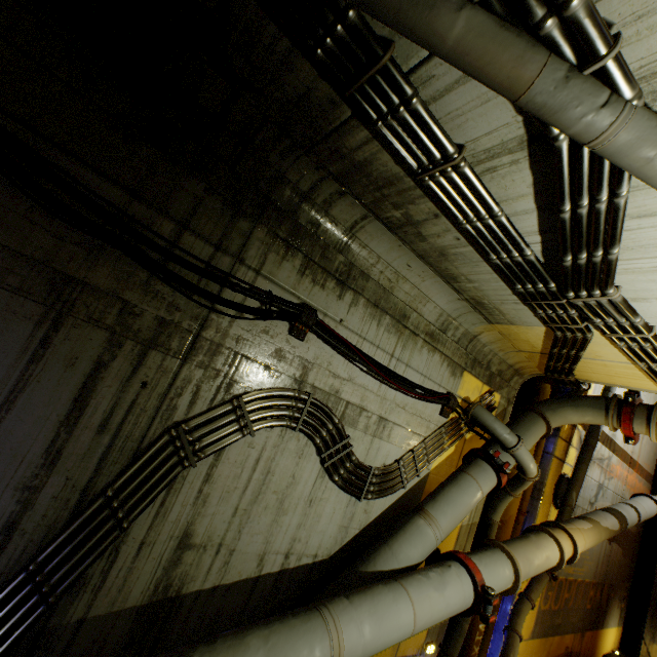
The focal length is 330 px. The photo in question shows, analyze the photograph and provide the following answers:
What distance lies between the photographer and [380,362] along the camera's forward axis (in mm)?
4316

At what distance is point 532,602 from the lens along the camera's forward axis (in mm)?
6613

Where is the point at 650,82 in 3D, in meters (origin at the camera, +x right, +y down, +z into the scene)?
(1.61, -1.23, 1.64)

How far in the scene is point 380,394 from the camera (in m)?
4.49

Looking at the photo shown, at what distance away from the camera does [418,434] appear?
498 centimetres

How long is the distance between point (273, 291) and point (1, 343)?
7.15 ft

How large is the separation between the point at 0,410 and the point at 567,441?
1026cm

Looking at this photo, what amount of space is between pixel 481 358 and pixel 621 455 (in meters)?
8.92

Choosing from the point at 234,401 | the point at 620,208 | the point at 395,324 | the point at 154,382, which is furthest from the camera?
the point at 395,324

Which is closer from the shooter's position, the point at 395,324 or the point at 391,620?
the point at 391,620

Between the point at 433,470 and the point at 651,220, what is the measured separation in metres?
4.24

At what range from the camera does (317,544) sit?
4.06m

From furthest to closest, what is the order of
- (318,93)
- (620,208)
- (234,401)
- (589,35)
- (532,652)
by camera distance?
(532,652) > (234,401) > (318,93) > (620,208) > (589,35)

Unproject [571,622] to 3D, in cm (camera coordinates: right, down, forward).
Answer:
(663, 804, 898)

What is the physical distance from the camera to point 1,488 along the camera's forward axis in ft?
7.97

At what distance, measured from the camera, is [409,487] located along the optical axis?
4.94 m

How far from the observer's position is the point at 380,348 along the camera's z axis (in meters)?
4.44

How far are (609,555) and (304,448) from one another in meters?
12.7

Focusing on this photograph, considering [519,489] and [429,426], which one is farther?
[519,489]

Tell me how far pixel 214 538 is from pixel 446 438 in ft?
11.9

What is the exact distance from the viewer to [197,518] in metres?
3.23

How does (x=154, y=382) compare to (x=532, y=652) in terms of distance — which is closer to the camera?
(x=154, y=382)

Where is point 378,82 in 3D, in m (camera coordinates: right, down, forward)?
(0.32, -1.57, 2.10)
